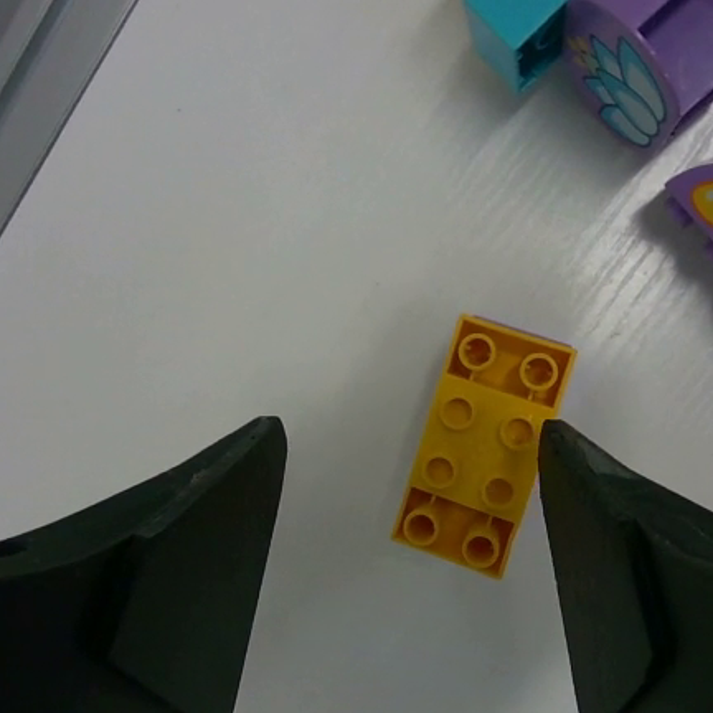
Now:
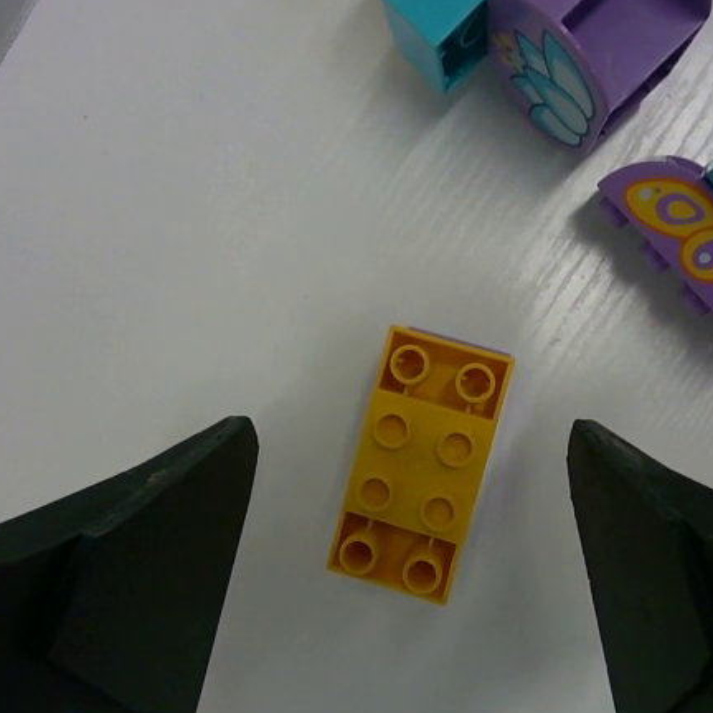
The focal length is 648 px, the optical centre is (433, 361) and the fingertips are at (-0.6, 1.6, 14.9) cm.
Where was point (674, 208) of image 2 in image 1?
out of view
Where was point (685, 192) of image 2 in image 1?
out of view
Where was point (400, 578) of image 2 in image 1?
[459, 551]
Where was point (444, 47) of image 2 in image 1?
[522, 50]
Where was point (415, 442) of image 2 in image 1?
[479, 425]
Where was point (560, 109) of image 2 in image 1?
[631, 111]
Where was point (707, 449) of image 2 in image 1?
out of view
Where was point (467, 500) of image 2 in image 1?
[526, 482]
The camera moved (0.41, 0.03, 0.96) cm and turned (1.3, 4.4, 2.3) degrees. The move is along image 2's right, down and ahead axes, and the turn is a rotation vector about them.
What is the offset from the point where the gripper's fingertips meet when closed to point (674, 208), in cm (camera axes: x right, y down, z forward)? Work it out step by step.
Same point in image 1: out of view, so can't triangulate
Depth by eye ≈ 15.6 cm
Right of the camera = (x - centre x) * depth / focal length = (674 - 433) * 15.6 / 648 = 5.8 cm
Down from the camera = (y - centre y) * depth / focal length = (208 - 361) * 15.6 / 648 = -3.7 cm
From the fingertips = (right, down, depth) - fingertips = (5.8, -3.7, 15.6) - (-0.6, 1.6, 14.9) = (6.4, -5.3, 0.7) cm
Would closing now pinch that exact spot? no
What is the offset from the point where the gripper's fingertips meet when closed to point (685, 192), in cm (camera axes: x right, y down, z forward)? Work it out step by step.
Same point in image 1: out of view, so can't triangulate
Depth by eye ≈ 15.4 cm
Right of the camera = (x - centre x) * depth / focal length = (685 - 433) * 15.4 / 648 = 6.0 cm
Down from the camera = (y - centre y) * depth / focal length = (192 - 361) * 15.4 / 648 = -4.0 cm
From the fingertips = (right, down, depth) - fingertips = (6.0, -4.0, 15.4) - (-0.6, 1.6, 14.9) = (6.6, -5.6, 0.5) cm
Would closing now pinch that exact spot? no
